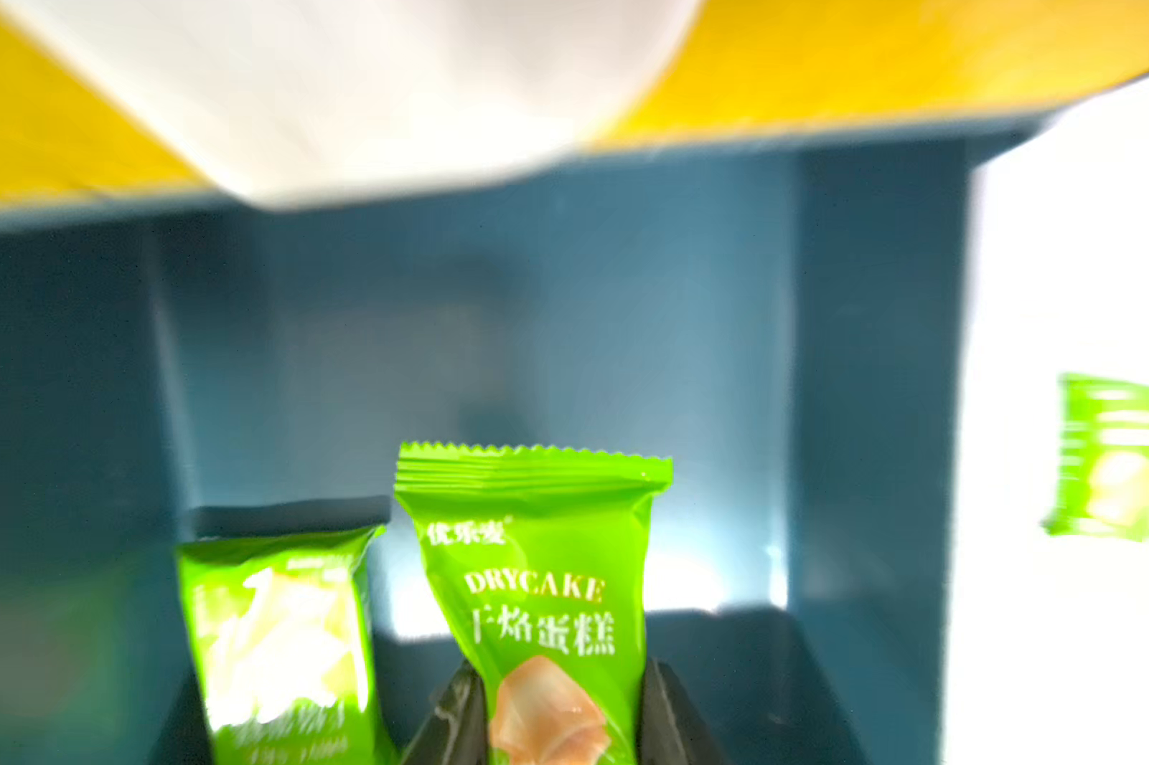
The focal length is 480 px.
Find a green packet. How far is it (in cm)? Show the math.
Position in the image: (276, 598)
Edges: (197, 673), (371, 657)
Span in the image = sqrt((371 - 197)^2 + (673 - 657)^2) = 175 px
True span: about 4.7 cm
Depth = focal length * true span / span in the image = 480 * 4.7 / 175 = 12.9 cm
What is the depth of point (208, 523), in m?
0.141
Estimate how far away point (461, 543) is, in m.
0.085
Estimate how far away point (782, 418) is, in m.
0.154
